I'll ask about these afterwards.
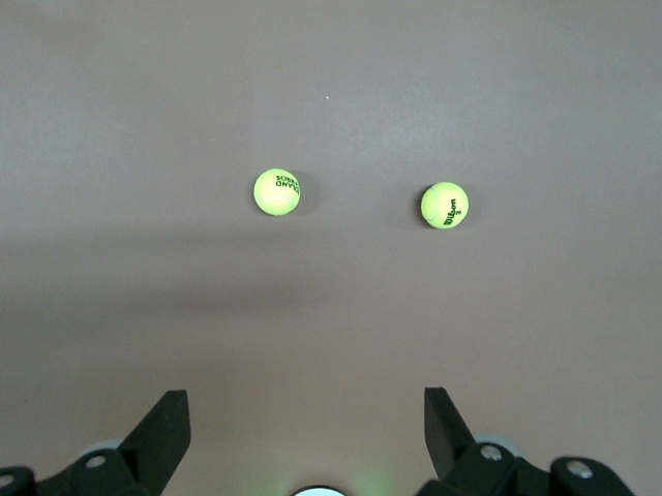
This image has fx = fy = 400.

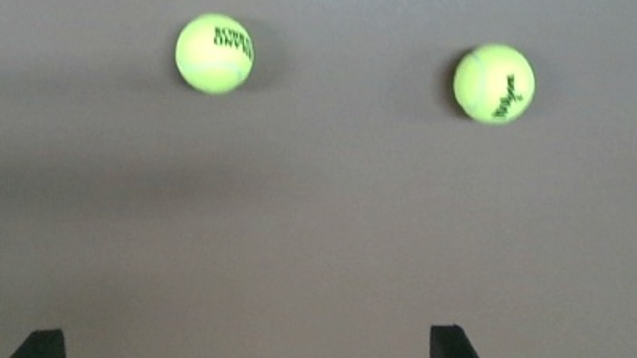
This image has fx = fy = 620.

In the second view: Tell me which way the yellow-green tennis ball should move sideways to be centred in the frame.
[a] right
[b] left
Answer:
a
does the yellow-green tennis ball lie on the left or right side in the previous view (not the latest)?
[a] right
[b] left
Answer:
a
